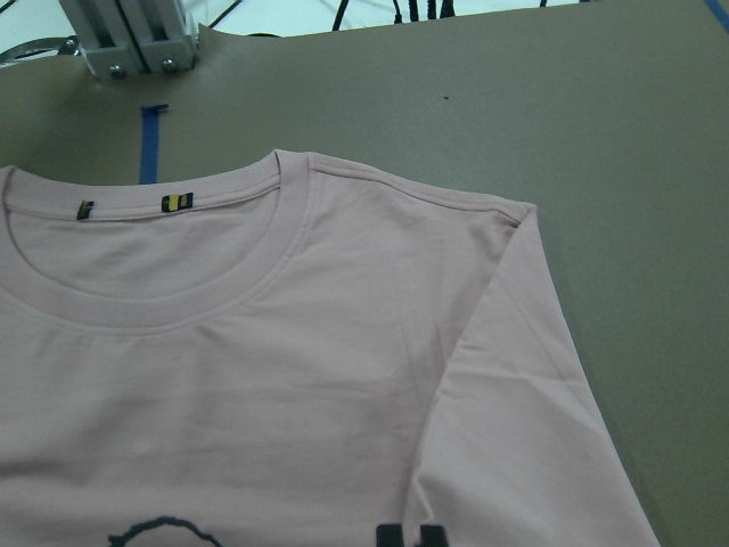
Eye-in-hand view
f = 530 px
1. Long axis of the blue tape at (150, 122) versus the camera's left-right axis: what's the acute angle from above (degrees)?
87
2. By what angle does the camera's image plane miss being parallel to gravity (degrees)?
61
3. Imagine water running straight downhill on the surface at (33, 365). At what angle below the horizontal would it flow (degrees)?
1
